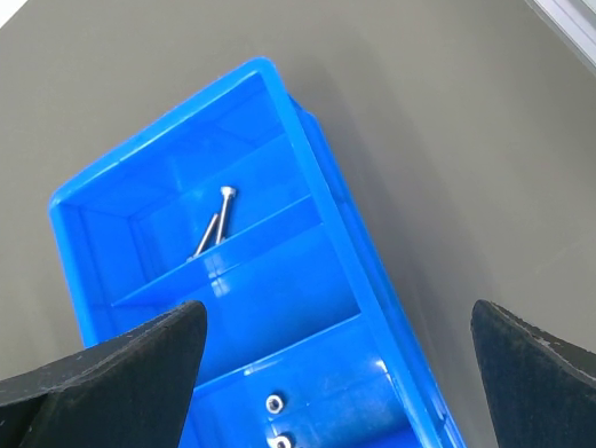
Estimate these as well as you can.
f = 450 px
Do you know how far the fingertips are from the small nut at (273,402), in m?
0.218 metres
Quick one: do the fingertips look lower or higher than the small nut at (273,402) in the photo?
higher
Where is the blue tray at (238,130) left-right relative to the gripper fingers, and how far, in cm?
left by 7.7 centimetres
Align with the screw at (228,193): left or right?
left
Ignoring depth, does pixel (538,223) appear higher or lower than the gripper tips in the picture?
higher
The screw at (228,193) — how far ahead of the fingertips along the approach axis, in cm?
18.7 centimetres
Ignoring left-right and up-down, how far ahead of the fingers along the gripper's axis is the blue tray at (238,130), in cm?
19.9 centimetres
